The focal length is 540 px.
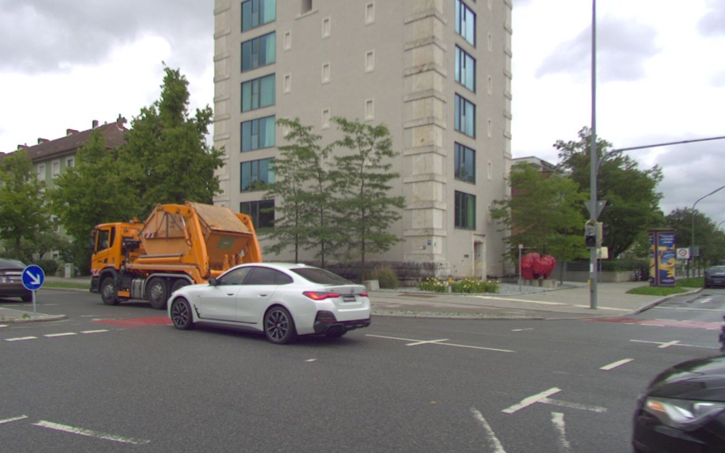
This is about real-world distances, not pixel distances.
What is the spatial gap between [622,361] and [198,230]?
38.0 feet

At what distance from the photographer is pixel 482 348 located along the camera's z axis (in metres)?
9.78

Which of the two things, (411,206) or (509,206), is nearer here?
(411,206)

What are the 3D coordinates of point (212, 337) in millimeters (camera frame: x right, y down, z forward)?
(-2907, 2100, 10069)

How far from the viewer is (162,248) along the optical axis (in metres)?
16.8

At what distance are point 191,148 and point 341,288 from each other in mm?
17197

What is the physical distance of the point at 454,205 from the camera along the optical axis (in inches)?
1259

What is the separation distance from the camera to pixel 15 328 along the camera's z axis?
11.3 m

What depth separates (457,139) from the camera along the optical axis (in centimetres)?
3279

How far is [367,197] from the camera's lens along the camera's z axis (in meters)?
29.9

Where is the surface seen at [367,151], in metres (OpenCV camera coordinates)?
(0.19, -3.59, 26.93)

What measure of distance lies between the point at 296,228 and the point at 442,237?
8.18 metres

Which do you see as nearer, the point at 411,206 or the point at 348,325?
the point at 348,325

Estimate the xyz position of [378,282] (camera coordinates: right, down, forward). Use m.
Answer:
(0.25, 0.88, 8.71)

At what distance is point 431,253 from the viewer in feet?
97.1

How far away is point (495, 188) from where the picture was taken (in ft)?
125

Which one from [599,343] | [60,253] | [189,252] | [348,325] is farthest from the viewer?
[60,253]

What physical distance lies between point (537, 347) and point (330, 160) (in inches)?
972

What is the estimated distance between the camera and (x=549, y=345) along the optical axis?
1069 cm

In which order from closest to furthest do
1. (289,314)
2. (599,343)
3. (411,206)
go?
1. (289,314)
2. (599,343)
3. (411,206)

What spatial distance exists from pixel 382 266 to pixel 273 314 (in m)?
18.2

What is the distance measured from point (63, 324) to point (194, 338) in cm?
425

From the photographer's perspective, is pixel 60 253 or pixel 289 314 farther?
pixel 60 253
